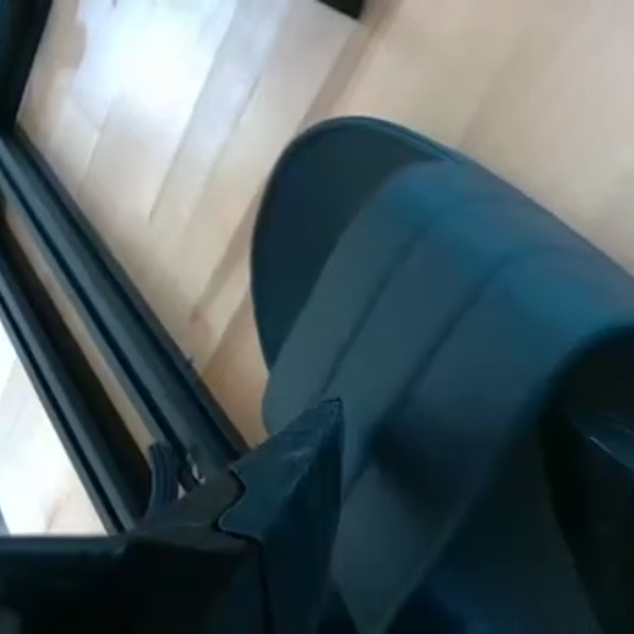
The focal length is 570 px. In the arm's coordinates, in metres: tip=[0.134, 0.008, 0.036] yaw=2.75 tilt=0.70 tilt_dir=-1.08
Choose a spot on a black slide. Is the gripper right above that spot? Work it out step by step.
Black slide: pixel (513, 388)
Spot straight below the gripper: (429, 422)
Offset right in the image ≈ 0.022 m
Offset up in the image ≈ 0.008 m
Image right, in the arm's axes = (cos(yaw), sin(yaw)) = (cos(2.75), sin(2.75)) = (-0.924, 0.382)
Image up, in the arm's axes = (-sin(yaw), cos(yaw)) = (-0.382, -0.924)
Move = offset right × image right + offset up × image up = 0.022 × (-0.924, 0.382) + 0.008 × (-0.382, -0.924) = (-0.023, 0.001) m
New position = tip + move = (0.134, 0.008) + (-0.023, 0.001) = (0.111, 0.009) m
Distance to move = √((-0.023)² + 0.001²) = 0.023 m
Lined up (within 0.02 m)? 0.023 ≥ 0.02, so no
